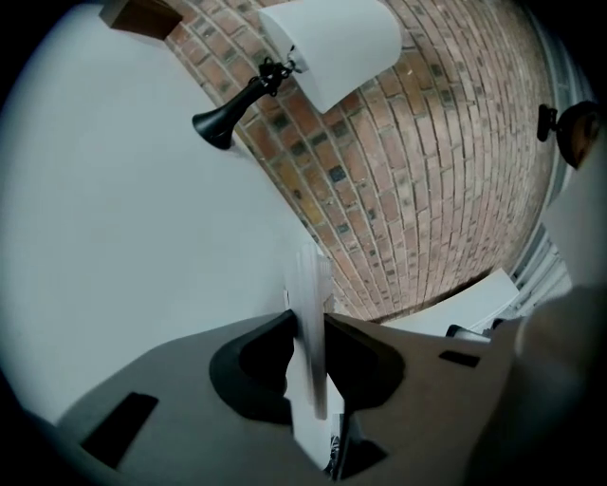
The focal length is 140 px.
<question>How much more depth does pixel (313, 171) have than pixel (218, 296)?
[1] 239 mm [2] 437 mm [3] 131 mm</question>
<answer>[1] 239 mm</answer>
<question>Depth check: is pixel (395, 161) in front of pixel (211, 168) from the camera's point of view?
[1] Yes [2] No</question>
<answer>[2] No</answer>
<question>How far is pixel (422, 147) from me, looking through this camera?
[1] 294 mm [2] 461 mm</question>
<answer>[1] 294 mm</answer>
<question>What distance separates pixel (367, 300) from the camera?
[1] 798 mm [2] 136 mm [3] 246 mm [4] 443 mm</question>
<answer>[1] 798 mm</answer>
